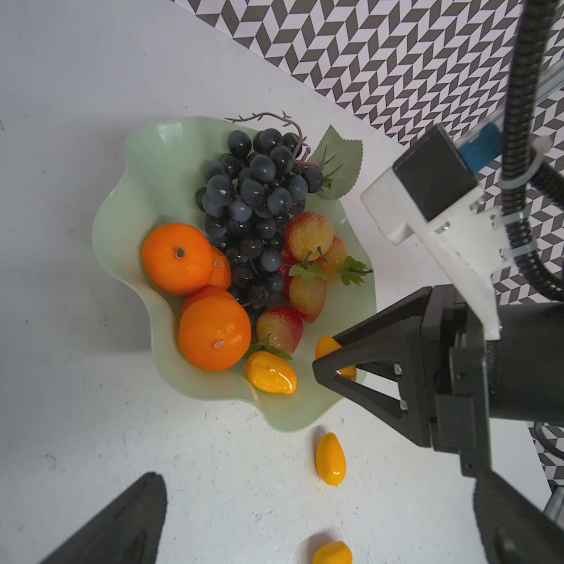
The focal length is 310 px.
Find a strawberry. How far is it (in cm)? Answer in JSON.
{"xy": [280, 325], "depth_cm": 25.0}
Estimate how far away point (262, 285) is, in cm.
24.6
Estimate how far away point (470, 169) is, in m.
0.138
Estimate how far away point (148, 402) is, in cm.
20.4
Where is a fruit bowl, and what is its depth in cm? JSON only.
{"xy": [167, 149], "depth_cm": 21.4}
